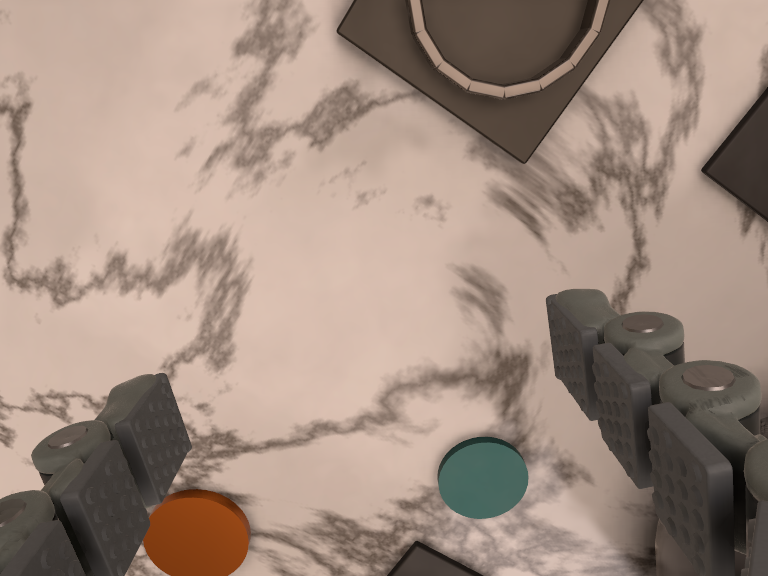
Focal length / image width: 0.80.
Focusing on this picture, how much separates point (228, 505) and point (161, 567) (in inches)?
3.06

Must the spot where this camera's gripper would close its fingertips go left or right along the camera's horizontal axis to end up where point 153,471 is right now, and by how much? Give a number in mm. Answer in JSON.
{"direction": "left", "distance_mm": 47}

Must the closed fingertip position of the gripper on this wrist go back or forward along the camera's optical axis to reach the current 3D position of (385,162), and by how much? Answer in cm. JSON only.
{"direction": "forward", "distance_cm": 24.8}

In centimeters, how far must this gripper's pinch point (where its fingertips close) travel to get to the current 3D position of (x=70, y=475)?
6.3

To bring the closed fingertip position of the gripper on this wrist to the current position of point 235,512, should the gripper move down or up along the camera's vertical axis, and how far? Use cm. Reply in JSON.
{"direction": "down", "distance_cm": 14.5}

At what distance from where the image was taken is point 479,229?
0.411 meters

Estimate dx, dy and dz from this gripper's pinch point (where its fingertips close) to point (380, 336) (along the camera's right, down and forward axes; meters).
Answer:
(0.003, 0.009, 0.287)

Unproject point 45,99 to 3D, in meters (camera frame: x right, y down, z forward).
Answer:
(-0.206, -0.115, 0.378)

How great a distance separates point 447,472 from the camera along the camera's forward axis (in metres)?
0.463

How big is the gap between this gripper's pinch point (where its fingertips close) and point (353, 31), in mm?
273

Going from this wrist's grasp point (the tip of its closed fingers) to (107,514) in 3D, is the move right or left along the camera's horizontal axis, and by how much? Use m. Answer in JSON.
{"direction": "left", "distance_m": 0.048}

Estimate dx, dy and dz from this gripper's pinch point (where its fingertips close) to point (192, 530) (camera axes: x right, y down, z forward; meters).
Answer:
(-0.141, 0.160, 0.323)

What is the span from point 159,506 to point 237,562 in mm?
76

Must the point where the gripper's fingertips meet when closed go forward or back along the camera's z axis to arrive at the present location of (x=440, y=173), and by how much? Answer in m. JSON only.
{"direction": "forward", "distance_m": 0.251}

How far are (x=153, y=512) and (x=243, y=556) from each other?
0.077m

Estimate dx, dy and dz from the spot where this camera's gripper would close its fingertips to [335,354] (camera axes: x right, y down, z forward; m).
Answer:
(-0.029, 0.022, 0.290)

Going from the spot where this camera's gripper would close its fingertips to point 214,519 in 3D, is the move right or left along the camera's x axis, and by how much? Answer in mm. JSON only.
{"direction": "left", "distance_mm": 123}

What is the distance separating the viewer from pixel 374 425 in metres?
0.457

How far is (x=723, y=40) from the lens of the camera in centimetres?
37.7

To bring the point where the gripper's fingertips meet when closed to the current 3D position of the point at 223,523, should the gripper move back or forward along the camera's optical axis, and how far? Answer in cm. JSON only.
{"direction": "forward", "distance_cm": 32.2}
